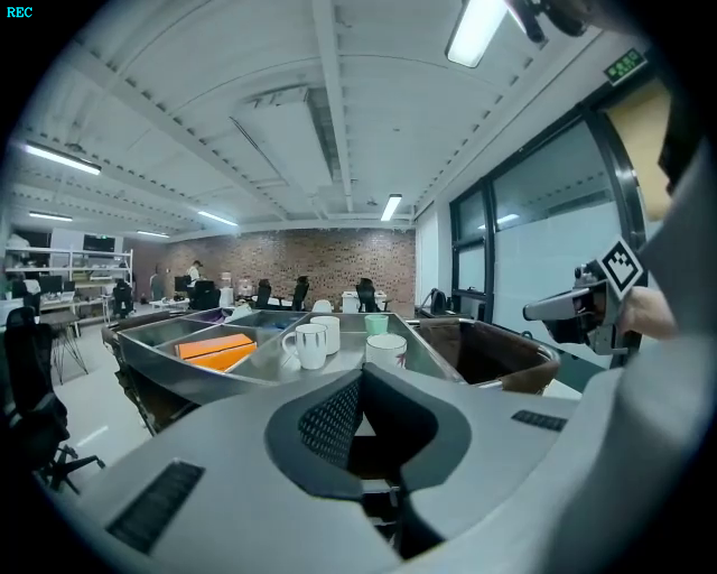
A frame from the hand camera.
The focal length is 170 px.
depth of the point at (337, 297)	440 cm
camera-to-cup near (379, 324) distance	54 cm
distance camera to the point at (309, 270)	432 cm
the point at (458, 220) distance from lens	290 cm
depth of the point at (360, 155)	212 cm
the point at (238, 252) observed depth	415 cm
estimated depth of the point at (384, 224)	424 cm
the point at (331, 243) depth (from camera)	431 cm
